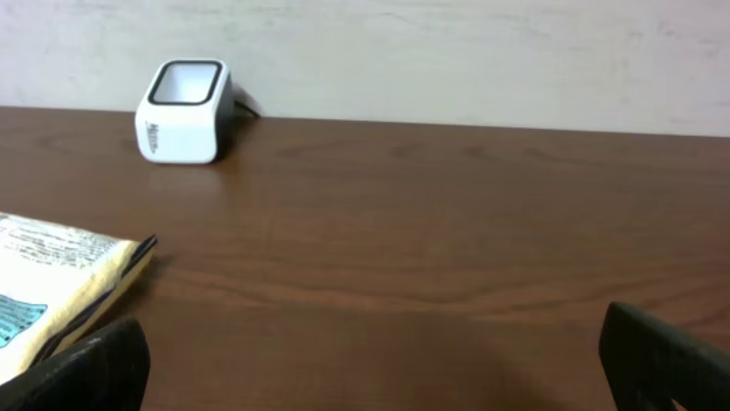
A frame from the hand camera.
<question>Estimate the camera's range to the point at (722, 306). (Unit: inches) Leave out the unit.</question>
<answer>12.8</answer>
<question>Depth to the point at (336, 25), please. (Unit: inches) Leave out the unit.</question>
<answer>20.8</answer>
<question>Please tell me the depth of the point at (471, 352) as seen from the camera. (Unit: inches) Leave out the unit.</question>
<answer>11.3</answer>
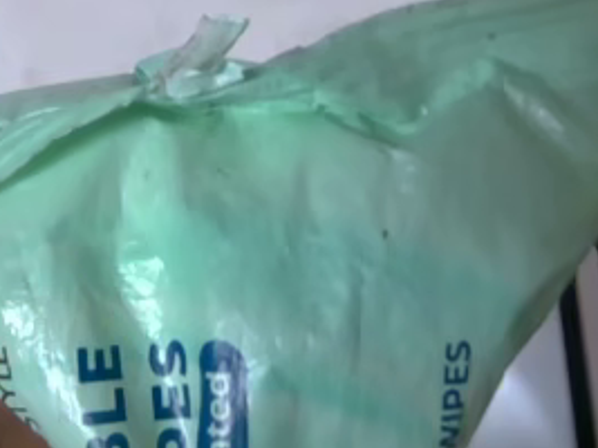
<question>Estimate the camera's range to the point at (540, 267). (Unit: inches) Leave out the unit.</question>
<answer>2.5</answer>
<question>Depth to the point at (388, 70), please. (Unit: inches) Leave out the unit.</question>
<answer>2.6</answer>
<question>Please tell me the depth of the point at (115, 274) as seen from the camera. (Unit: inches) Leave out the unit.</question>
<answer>2.4</answer>
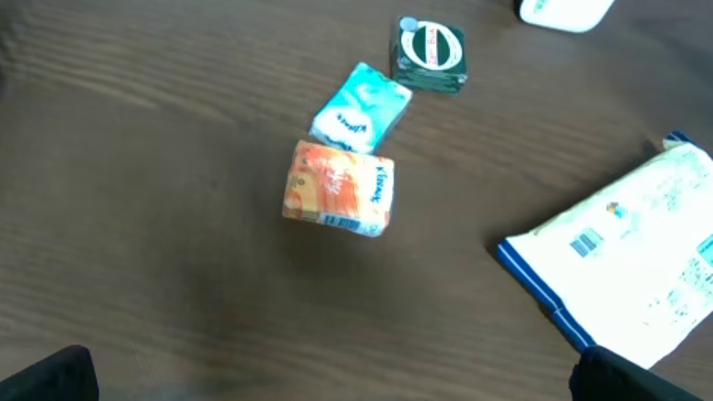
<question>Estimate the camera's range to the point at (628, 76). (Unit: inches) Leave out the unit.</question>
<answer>20.4</answer>
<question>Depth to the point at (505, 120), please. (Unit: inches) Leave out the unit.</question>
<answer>17.7</answer>
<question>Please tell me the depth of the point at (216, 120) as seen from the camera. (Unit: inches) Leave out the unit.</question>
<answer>14.9</answer>
